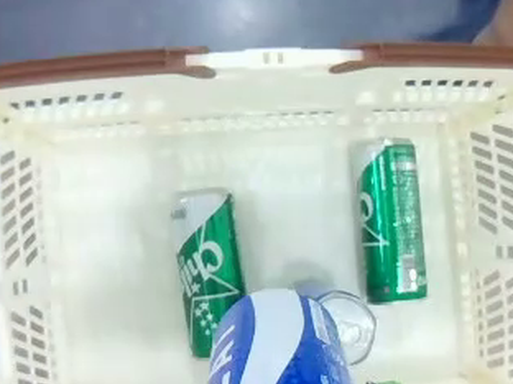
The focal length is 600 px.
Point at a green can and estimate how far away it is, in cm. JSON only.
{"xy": [383, 161], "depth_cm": 44.9}
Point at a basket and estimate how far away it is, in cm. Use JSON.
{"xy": [61, 160], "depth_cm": 47.8}
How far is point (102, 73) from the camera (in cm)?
29.9
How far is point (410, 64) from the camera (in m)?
0.33
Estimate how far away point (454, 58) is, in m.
0.33
